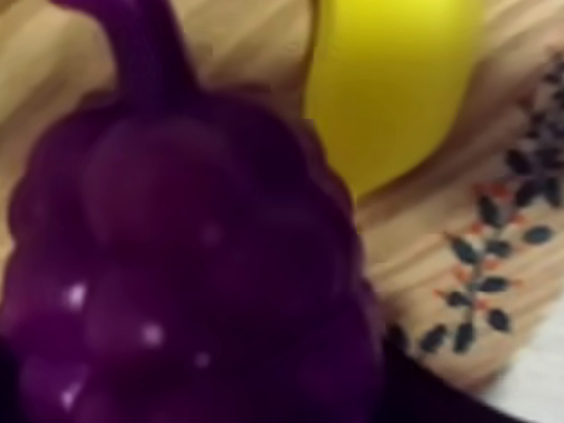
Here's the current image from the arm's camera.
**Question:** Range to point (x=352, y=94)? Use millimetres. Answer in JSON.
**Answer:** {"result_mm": 148}

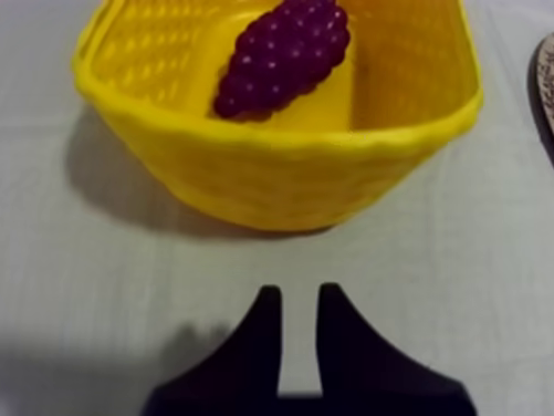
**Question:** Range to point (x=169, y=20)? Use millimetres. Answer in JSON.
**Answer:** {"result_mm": 273}

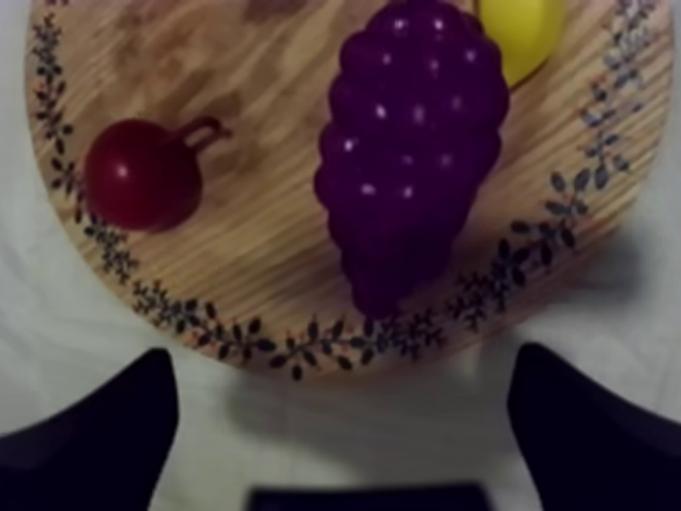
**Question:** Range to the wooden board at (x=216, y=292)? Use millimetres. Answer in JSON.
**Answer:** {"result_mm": 250}

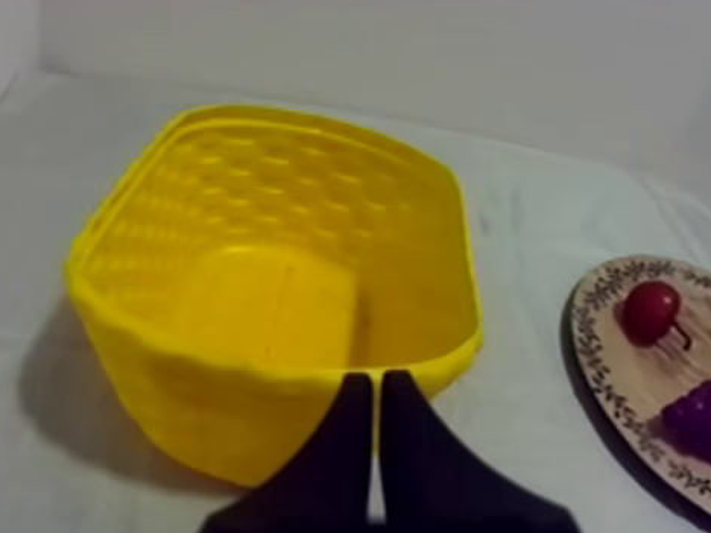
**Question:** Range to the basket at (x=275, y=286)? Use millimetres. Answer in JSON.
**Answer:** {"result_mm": 425}

